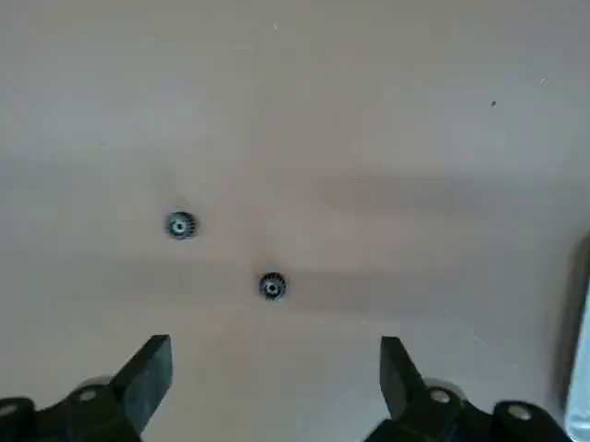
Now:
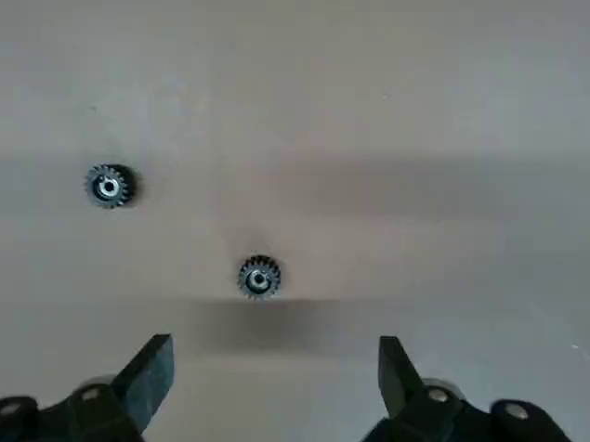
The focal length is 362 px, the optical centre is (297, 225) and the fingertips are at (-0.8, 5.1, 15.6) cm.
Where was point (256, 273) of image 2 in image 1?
[270, 284]
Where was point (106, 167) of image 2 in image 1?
[176, 214]
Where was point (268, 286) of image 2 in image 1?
[278, 292]
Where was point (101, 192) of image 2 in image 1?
[175, 230]
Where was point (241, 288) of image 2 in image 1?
[260, 294]
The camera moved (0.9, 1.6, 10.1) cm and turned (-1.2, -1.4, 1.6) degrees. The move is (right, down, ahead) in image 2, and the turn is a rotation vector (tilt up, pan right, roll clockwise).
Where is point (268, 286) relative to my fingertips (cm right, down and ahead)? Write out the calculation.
Match in image 1: (278, 292)
Lens distortion: small
Without the rotation = (278, 292) rotated by (1.2, 1.4, -1.6) degrees = (289, 285)
Disparity in x = 289 - 268 = 21 px
Pixels from centre = 289 - 297 = -8 px
Depth = (focal length * move right - pixels from centre * move ahead) / disparity = (362 * 0.9 - (-8) * 10.1) / 21 = (325.8 - (-80.8)) / 21 = 406.6 / 21 = 19.4 cm
Right of the camera = (x - centre x) * depth / focal length = (268 - 297) * 19.4 / 362 = -1.6 cm
Down from the camera = (y - centre y) * depth / focal length = (286 - 225) * 19.4 / 362 = 3.3 cm
Offset = (right, down, depth) - fingertips = (-1.6, 3.3, 19.4) - (-0.8, 5.1, 15.6) = (-0.8, -1.8, 3.8) cm
Is that point where the fingertips would close? no
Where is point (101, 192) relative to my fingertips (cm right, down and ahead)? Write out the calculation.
Match in image 1: (175, 230)
Lens distortion: small
Without the rotation = (175, 230) rotated by (1.2, 1.4, -1.6) degrees = (185, 226)
Disparity in x = 185 - 101 = 84 px
Pixels from centre = 185 - 297 = -112 px
Depth = (focal length * move right - pixels from centre * move ahead) / disparity = (362 * 0.9 - (-112) * 10.1) / 84 = (325.8 - (-1131.2)) / 84 = 1457 / 84 = 17.3 cm
Right of the camera = (x - centre x) * depth / focal length = (101 - 297) * 17.3 / 362 = -9.4 cm
Down from the camera = (y - centre y) * depth / focal length = (192 - 225) * 17.3 / 362 = -1.6 cm
Offset = (right, down, depth) - fingertips = (-9.4, -1.6, 17.3) - (-0.8, 5.1, 15.6) = (-8.6, -6.7, 1.7) cm
Is that point where the fingertips would close? no
